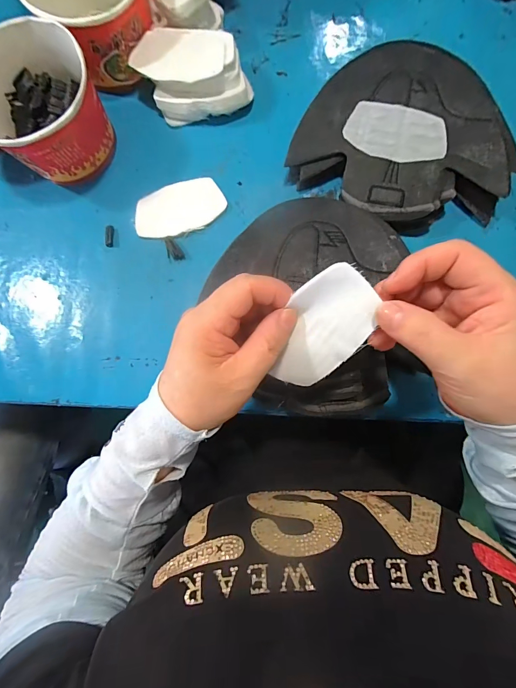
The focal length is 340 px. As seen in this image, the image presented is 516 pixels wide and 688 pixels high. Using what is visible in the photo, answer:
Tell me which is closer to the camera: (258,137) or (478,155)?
(478,155)

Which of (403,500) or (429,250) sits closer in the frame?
(429,250)

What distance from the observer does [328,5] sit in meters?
0.395

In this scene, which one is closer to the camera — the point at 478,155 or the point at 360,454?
the point at 478,155

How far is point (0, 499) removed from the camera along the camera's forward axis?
0.498 m

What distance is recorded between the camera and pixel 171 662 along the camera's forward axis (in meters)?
0.152

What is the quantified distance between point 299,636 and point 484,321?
18.3 cm

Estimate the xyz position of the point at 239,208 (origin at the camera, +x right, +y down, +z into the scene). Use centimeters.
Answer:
(-1.9, -14.5, 36.3)

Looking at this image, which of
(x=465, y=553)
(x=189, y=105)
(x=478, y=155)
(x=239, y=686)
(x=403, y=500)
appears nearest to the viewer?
(x=239, y=686)

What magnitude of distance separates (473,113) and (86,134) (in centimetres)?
37.1

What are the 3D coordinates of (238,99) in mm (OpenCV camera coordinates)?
(-21, -258, 358)

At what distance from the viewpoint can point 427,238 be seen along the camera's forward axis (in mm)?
355

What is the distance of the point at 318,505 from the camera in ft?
0.710

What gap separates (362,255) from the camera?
1.008 ft

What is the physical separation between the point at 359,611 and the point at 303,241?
270 mm

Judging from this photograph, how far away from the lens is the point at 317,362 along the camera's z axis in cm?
23.4

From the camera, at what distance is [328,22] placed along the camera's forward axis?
391 millimetres

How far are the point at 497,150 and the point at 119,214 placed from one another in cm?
37.7

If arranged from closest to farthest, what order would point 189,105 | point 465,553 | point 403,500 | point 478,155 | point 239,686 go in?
1. point 239,686
2. point 465,553
3. point 403,500
4. point 478,155
5. point 189,105

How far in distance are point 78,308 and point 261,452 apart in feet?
0.896

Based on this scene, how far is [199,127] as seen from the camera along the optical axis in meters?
0.377

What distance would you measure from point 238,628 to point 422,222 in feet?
1.189

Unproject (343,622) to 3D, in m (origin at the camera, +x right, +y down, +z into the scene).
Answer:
(0.040, 0.132, 0.161)
